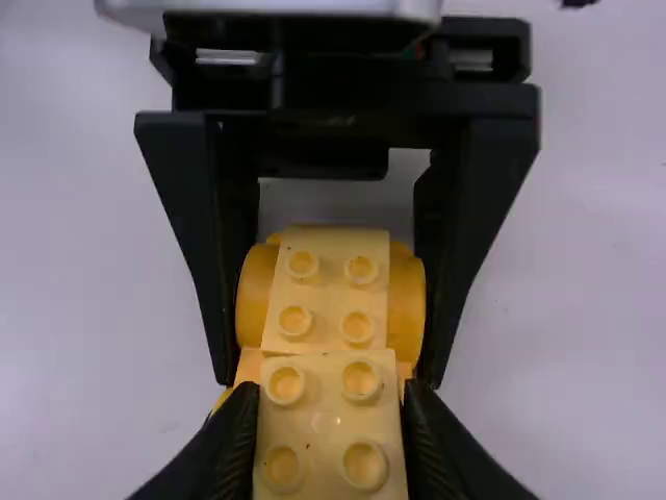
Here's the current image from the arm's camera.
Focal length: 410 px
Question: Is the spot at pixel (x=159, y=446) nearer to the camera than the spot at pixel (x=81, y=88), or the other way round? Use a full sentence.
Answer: For the spot at pixel (x=81, y=88) versus the spot at pixel (x=159, y=446), closer to the camera is the spot at pixel (x=159, y=446).

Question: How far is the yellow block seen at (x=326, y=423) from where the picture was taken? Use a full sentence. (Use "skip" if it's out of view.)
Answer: The yellow block seen at (x=326, y=423) lies at roughly 8.7 cm from the camera.

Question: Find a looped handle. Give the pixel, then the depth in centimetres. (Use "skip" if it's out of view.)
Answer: skip

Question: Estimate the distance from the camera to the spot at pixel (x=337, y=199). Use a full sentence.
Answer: The depth of the spot at pixel (x=337, y=199) is 17.7 cm.

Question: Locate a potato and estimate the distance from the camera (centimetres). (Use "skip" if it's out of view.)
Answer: skip

